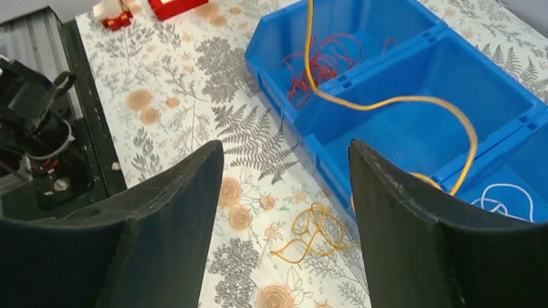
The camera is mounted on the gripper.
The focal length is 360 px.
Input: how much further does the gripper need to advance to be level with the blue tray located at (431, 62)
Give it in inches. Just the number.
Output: 11.0
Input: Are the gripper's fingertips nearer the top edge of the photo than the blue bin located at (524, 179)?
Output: yes
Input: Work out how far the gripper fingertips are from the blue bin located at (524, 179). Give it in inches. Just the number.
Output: 16.9
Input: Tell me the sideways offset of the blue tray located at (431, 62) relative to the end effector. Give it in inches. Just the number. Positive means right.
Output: +7.8
